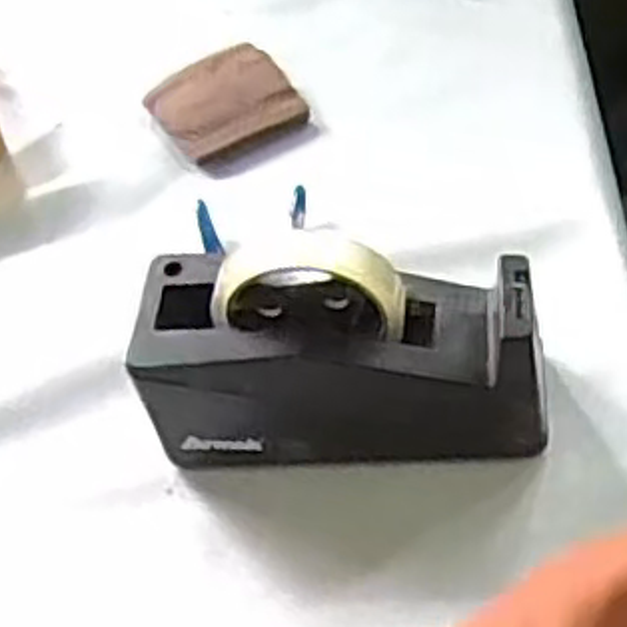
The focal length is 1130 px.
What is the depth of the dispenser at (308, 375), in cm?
58.4
